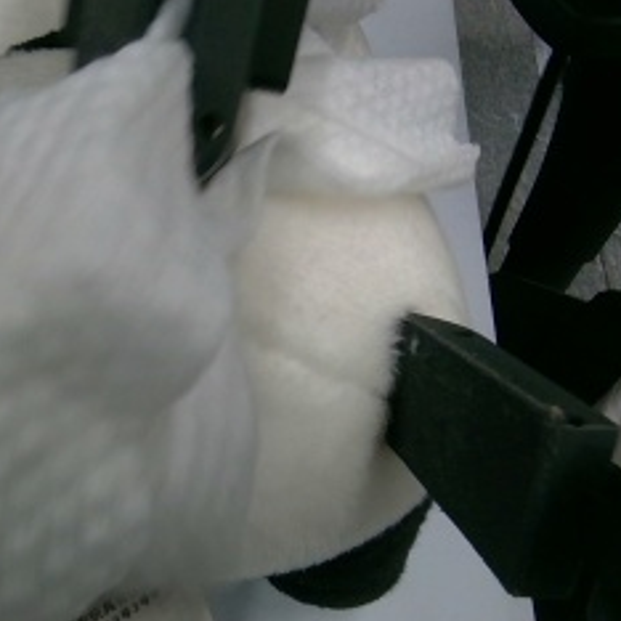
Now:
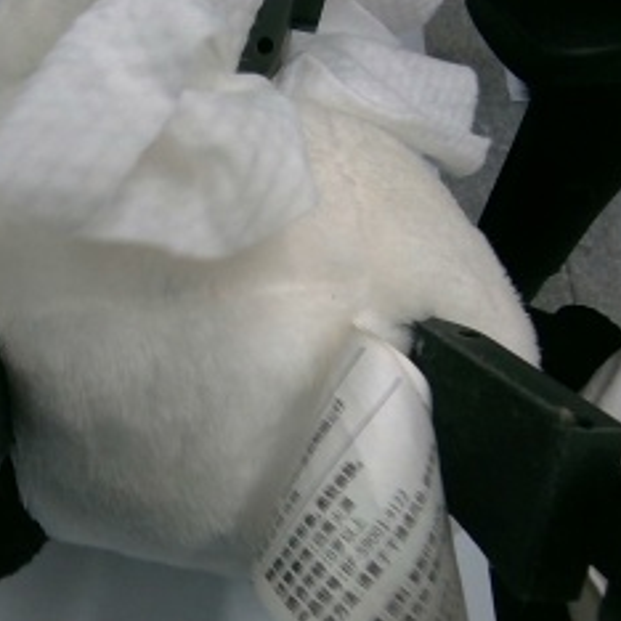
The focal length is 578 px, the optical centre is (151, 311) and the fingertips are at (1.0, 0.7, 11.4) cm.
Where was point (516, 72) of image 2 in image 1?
[548, 41]
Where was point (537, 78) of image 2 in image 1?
[572, 49]
